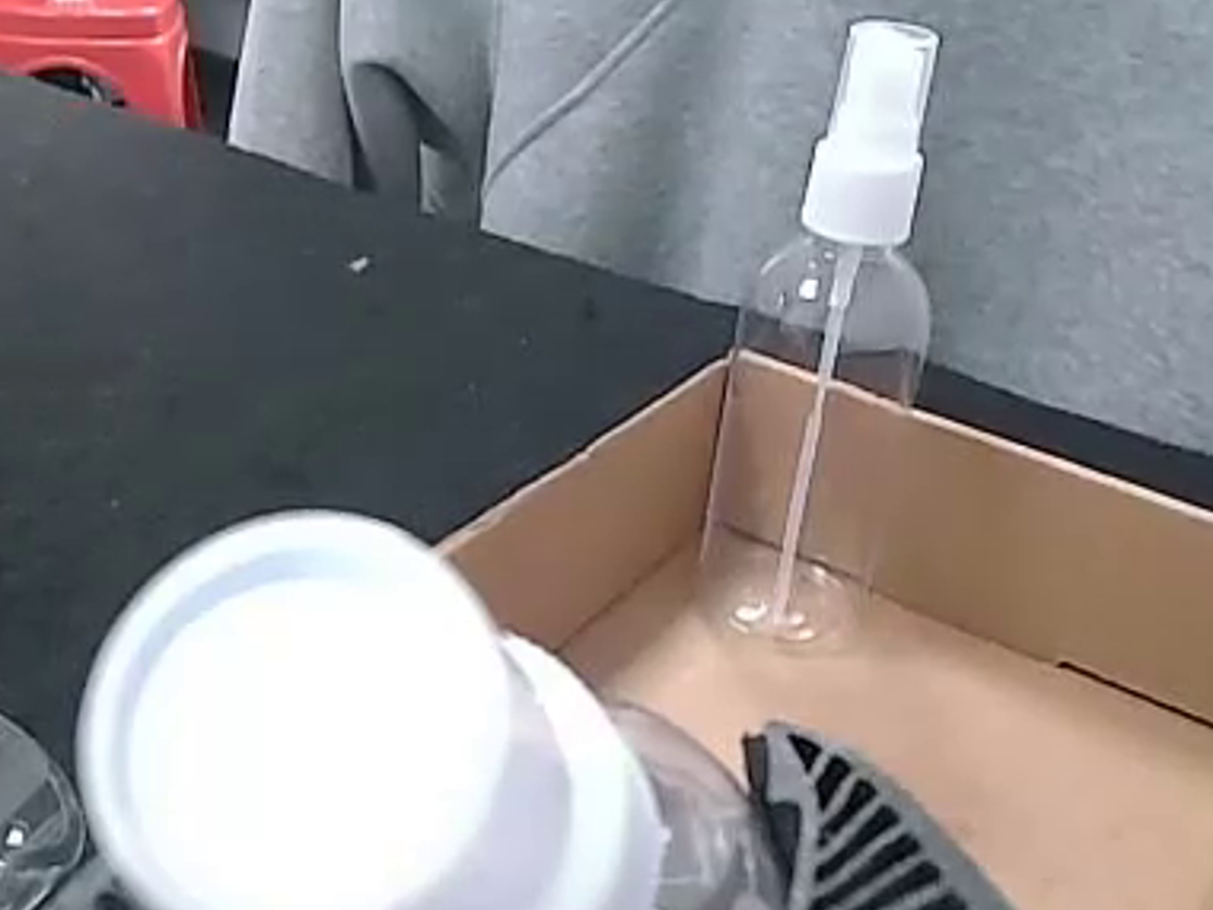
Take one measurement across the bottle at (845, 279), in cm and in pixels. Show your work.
True span ≈ 13.9 cm
Endpoints: (763, 634), (904, 26)
Apparent span = √((904 - 763)² + (634 - 26)²) = 624 px
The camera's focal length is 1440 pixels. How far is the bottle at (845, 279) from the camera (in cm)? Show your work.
Distance from the camera = focal length · true span / apparent span = 1440 · 13.9 / 624 = 32.1 cm
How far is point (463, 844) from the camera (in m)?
0.074
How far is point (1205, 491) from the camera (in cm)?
41.2
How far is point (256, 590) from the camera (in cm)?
7.7
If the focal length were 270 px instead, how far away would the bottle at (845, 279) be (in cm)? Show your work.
Distance from the camera = focal length · true span / apparent span = 270 · 13.9 / 624 = 6.0 cm
